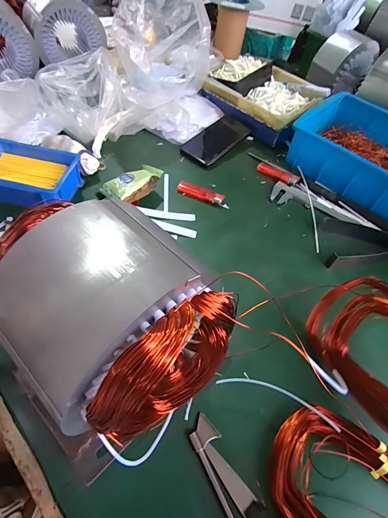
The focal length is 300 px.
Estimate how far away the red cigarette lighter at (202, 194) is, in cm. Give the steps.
Edge pixels: (176, 188), (229, 207)
Actual size ≈ 9.8 cm
Apparent size = √((229 − 176)² + (207 − 188)²) = 56 px
Depth = focal length × actual size / apparent size = 300 × 9.8 / 56 = 52.5 cm
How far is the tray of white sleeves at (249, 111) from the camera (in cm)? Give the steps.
Edge pixels: (209, 76), (288, 139)
Actual size ≈ 22.4 cm
Apparent size = √((288 − 209)² + (139 − 76)²) = 101 px
Depth = focal length × actual size / apparent size = 300 × 22.4 / 101 = 66.5 cm
